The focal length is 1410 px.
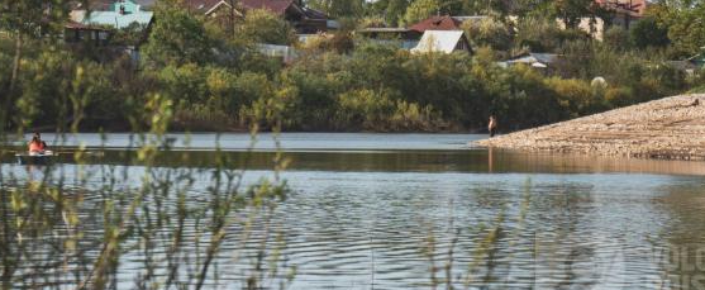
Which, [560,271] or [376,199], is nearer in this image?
[560,271]

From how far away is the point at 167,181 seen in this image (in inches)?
390

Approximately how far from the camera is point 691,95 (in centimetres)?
7069

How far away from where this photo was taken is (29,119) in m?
9.74

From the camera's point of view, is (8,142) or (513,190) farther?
(513,190)

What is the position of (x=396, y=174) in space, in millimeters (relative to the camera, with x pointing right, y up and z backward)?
(1429, -940, -45557)

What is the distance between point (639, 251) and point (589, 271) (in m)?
3.23

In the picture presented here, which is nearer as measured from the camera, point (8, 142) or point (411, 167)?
point (8, 142)

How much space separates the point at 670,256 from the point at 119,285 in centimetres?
950

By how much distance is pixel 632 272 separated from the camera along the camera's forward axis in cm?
2039

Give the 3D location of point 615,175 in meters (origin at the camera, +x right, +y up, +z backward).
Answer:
(8.56, -0.99, -46.10)

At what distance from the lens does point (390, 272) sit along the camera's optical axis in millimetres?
19914

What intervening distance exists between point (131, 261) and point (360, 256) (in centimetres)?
394

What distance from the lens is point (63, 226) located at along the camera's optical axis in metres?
21.9

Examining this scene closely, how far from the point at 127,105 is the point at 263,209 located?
61.7 ft

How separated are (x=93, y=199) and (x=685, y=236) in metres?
12.6

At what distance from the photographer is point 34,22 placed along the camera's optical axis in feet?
38.5

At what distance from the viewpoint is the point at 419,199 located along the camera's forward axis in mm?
34374

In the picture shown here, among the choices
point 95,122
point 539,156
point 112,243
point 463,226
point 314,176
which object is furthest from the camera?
point 95,122

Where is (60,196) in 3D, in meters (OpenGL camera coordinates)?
(-2.07, -0.37, -9.92)

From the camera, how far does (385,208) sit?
103 feet

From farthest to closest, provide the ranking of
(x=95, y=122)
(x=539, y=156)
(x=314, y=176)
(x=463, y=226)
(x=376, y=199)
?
1. (x=95, y=122)
2. (x=539, y=156)
3. (x=314, y=176)
4. (x=376, y=199)
5. (x=463, y=226)

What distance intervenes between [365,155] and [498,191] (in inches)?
940
